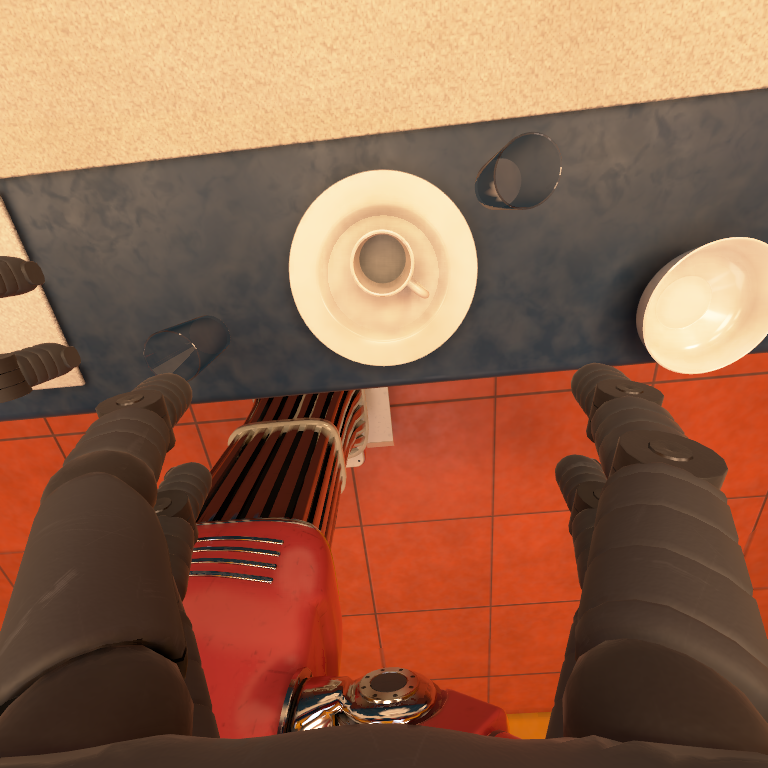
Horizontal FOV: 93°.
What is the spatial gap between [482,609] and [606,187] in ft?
6.65

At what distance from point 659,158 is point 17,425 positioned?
2146mm

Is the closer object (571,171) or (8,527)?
(571,171)

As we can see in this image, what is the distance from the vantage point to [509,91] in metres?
0.43

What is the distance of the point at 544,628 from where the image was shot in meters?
1.95

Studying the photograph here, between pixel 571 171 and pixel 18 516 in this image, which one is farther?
pixel 18 516

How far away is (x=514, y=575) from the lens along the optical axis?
5.902 ft

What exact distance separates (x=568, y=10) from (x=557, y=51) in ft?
0.12

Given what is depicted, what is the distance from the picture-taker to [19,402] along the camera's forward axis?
1.970ft

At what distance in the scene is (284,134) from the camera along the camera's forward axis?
450 millimetres

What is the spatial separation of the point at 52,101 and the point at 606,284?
0.75 meters

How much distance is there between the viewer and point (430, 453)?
1.52m

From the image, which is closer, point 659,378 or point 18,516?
point 659,378

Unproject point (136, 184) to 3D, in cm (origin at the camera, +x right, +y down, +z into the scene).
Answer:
(-32.4, -26.1, 47.7)

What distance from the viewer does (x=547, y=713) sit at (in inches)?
88.61

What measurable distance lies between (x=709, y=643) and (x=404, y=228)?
0.51 meters

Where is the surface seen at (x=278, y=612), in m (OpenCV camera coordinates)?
(-0.120, 0.259, 0.412)

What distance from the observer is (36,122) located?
0.45 m

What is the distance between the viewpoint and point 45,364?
0.15m

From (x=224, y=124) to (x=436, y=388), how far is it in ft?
3.59

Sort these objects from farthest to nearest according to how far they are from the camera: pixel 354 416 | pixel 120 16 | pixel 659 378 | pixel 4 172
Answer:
pixel 659 378, pixel 354 416, pixel 4 172, pixel 120 16

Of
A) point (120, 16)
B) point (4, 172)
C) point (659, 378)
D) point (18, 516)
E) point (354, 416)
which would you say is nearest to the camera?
point (120, 16)

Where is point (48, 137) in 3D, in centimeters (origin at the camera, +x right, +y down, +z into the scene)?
(-41.7, -30.6, 45.2)
